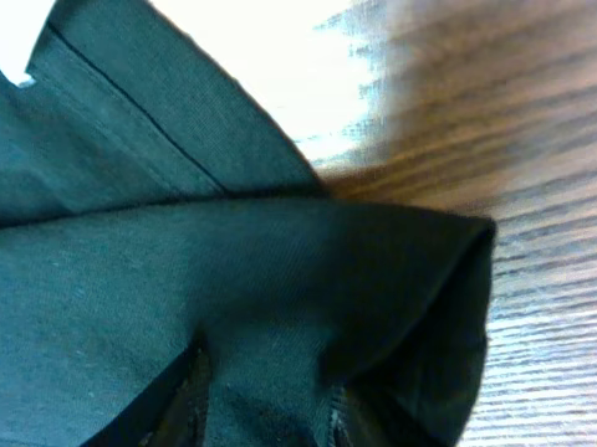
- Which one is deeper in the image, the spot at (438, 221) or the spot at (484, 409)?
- the spot at (484, 409)
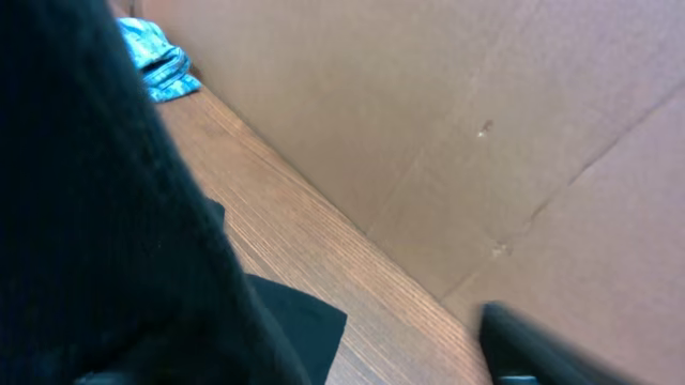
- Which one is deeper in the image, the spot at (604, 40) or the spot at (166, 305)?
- the spot at (604, 40)
